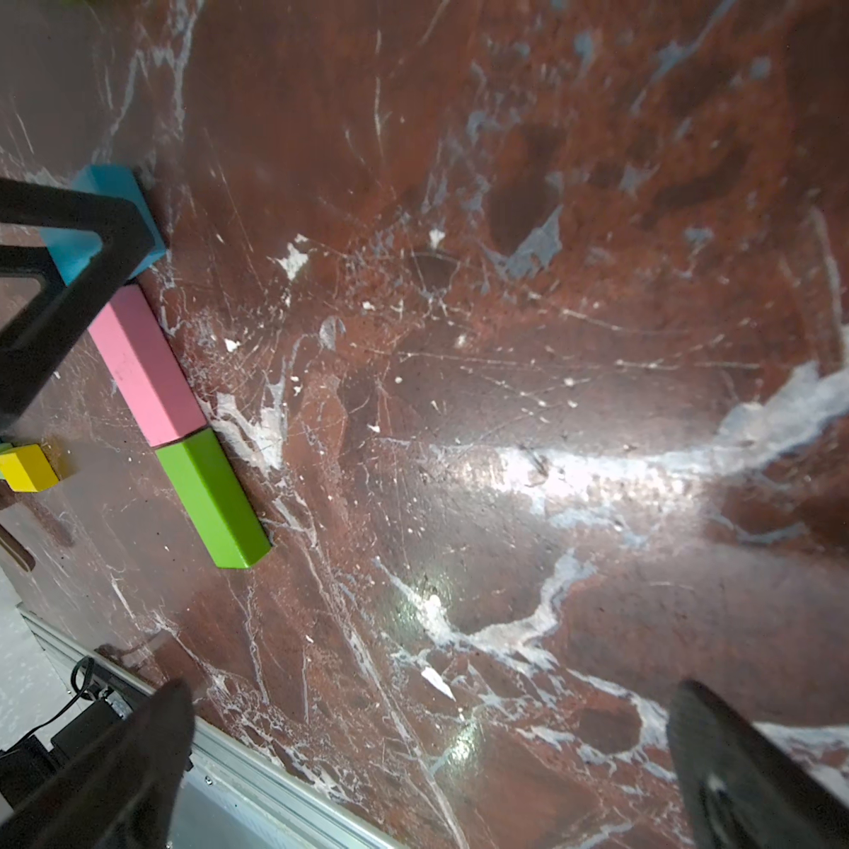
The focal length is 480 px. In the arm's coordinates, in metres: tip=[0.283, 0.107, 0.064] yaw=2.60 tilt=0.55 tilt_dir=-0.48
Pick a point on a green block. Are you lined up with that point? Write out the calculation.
Green block: pixel (212, 500)
Going straight down, the gripper lands at: (537, 525)
Gap right in the picture ≈ -0.137 m
Gap up in the picture ≈ -0.036 m, after correcting for the viewing angle (in raw pixels, the point is above the landing spot)
Picture right, in the arm's axes = (cos(yaw), sin(yaw)) = (cos(2.60), sin(2.60)) = (-0.857, 0.516)
Picture up, in the arm's axes = (-sin(yaw), cos(yaw)) = (-0.516, -0.857)
Move = gap right × picture right + gap up × picture up = -0.137 × (-0.857, 0.516) + (-0.036) × (-0.516, -0.857) = (0.136, -0.040) m
Target = tip + move = (0.283, 0.107) + (0.136, -0.040) = (0.419, 0.067) m
Distance to move = √(0.136² + (-0.040)²) = 0.142 m
Lined up (within 0.02 m)? 0.142 ≥ 0.02, so no
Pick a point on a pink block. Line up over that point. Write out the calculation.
Pink block: pixel (145, 369)
Going straight down, the gripper lands at: (537, 525)
Gap right in the picture ≈ -0.162 m
Gap up in the picture ≈ 0.016 m
Picture right, in the arm's axes = (cos(yaw), sin(yaw)) = (cos(2.60), sin(2.60)) = (-0.857, 0.516)
Picture up, in the arm's axes = (-sin(yaw), cos(yaw)) = (-0.516, -0.857)
Move = gap right × picture right + gap up × picture up = -0.162 × (-0.857, 0.516) + 0.016 × (-0.516, -0.857) = (0.131, -0.097) m
Target = tip + move = (0.283, 0.107) + (0.131, -0.097) = (0.414, 0.010) m
Distance to move = √(0.131² + (-0.097)²) = 0.163 m
Lined up to begin with (within 0.02 m)? 0.163 ≥ 0.02, so no
